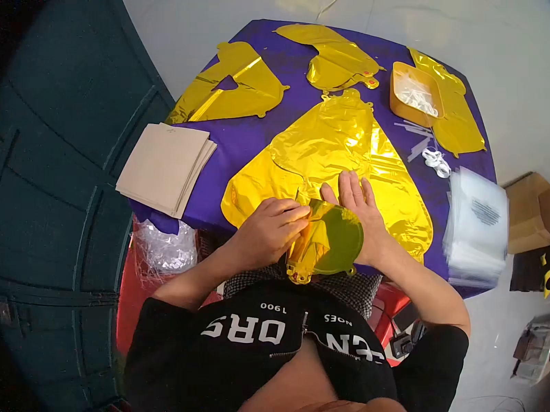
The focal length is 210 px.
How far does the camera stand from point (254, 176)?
0.390 metres

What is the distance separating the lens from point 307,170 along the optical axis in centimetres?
38.4

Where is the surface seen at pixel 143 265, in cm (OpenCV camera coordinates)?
(-63.0, 27.7, 83.2)

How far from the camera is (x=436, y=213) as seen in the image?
0.333 m

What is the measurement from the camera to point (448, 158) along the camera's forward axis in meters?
0.362

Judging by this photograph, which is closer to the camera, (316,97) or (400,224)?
(400,224)

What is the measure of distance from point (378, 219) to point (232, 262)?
0.790 feet

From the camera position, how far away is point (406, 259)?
10.62 inches

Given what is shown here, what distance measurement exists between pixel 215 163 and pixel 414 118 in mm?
452

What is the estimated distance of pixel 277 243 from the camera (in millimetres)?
295

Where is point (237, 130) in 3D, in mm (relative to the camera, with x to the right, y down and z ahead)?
(-83, -161, 428)

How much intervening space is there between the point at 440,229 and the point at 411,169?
141 millimetres

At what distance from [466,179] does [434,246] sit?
0.195 m

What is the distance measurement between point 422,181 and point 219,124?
45.6cm

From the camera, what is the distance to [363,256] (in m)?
0.285

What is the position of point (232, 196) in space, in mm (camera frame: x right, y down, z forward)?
(-77, -16, 379)

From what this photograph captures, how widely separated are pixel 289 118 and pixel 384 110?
0.232 m

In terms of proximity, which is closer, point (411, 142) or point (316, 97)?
point (411, 142)

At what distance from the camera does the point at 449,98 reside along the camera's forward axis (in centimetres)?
41.3

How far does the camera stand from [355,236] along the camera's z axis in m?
0.300
